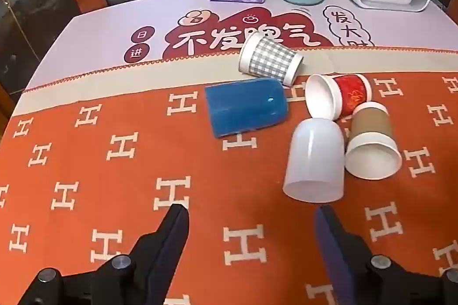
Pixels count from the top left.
Prompt: Can the hand, opened 4.9cm, get around the blue cup @ (246,105)? Answer yes or no.
Response: No.

Prompt: From this photo, how wide is the white cup @ (314,178) in cm? Leave out the unit.
Response: 7

Prompt: Jaw opening for the red cup @ (333,97) in cm? Leave out the unit.
Response: 6

Prompt: How far does the blue cup @ (246,105) extend at its longest in cm? Leave out the unit.
Response: 10

Prompt: Give me the depth of the blue cup @ (246,105). In cm, please. Leave out the unit.
Response: 34

